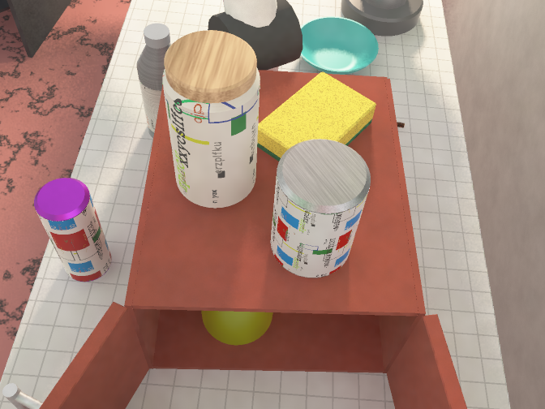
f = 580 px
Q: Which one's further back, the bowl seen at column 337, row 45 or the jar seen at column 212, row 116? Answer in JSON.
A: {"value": "bowl"}
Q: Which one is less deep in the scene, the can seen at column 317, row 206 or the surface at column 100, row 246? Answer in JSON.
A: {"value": "can seen at column 317, row 206"}
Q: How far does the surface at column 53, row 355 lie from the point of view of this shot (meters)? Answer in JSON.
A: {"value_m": 0.625}
